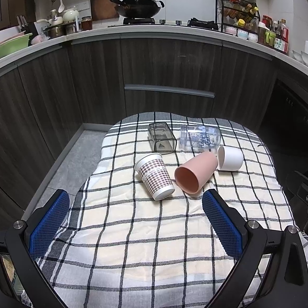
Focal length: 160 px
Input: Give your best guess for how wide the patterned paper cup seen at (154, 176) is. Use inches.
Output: Probably around 2.3 in.
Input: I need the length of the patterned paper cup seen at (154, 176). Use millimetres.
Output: It's about 102 mm long.
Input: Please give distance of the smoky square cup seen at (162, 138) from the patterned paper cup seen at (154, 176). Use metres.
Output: I get 0.128 m.
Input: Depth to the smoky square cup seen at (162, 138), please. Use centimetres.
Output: Depth: 42.8 cm.
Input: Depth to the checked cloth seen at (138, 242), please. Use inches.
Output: Around 10.9 in.
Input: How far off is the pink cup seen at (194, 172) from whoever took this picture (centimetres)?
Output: Roughly 31.8 cm from the viewpoint.
